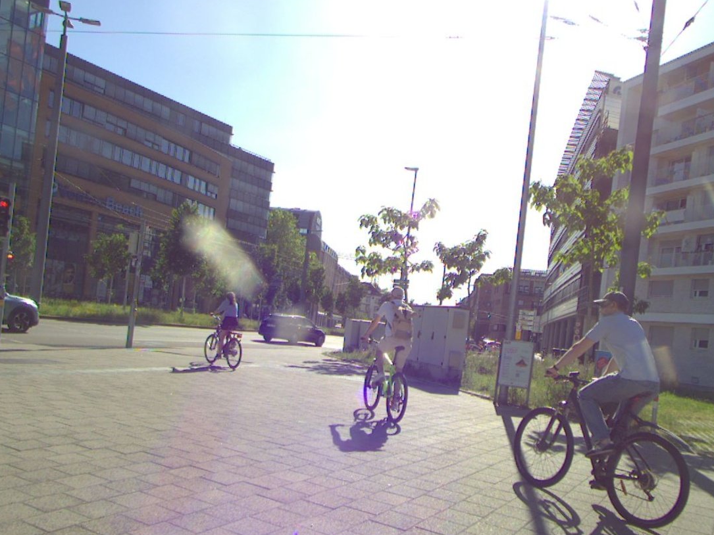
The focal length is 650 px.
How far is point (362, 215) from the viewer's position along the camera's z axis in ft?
78.9

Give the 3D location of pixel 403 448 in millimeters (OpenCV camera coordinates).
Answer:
(528, 1955, 7135)

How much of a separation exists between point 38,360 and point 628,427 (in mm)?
11242

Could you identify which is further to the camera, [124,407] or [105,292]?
[105,292]

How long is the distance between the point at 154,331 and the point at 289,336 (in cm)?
659

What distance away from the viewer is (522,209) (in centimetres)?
1301

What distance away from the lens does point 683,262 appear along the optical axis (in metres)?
41.9

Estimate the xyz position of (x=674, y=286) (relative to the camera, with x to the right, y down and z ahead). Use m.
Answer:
(21.06, 1.26, 42.74)

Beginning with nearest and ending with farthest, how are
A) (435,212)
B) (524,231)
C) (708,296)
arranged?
(524,231) → (435,212) → (708,296)

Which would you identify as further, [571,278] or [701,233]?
[571,278]

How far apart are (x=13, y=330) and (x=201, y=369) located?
27.1 feet

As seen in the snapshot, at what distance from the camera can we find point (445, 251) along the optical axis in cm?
3328

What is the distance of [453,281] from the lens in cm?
3154

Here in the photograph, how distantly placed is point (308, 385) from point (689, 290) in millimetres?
36512

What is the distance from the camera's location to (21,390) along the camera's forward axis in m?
8.54

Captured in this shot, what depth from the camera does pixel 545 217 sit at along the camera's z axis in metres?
15.1

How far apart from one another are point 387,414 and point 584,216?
7.87m

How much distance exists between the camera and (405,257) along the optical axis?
80.9ft

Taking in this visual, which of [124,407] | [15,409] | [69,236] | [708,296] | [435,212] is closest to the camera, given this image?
[15,409]

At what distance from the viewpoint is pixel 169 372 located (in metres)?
12.5

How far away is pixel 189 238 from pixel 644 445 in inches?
1298

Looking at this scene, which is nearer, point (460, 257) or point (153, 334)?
point (153, 334)

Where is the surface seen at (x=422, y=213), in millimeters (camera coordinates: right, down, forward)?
(2512, -1919, 24893)
